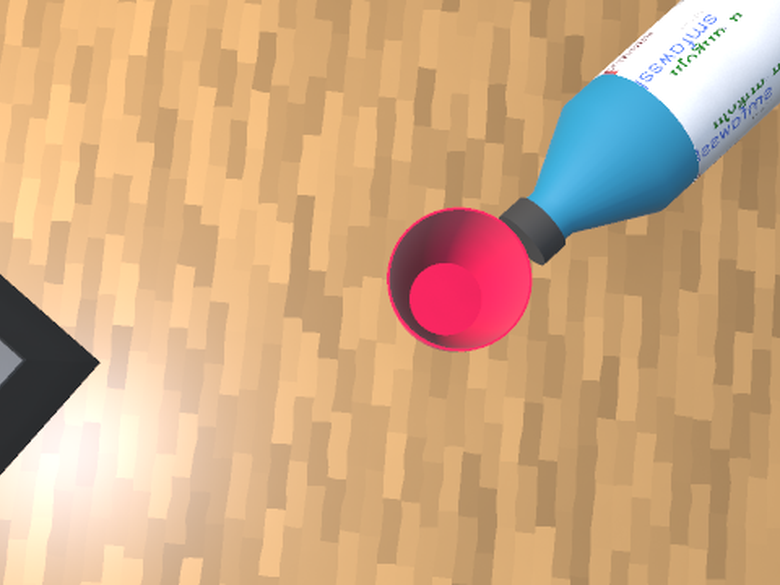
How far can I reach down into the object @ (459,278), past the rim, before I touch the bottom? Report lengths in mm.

80 mm

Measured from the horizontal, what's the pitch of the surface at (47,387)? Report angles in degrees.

90 degrees

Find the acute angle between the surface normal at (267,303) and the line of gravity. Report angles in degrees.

0 degrees

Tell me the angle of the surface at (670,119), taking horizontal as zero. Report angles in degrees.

8 degrees

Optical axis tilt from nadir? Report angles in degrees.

6 degrees

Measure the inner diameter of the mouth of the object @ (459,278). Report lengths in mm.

54 mm

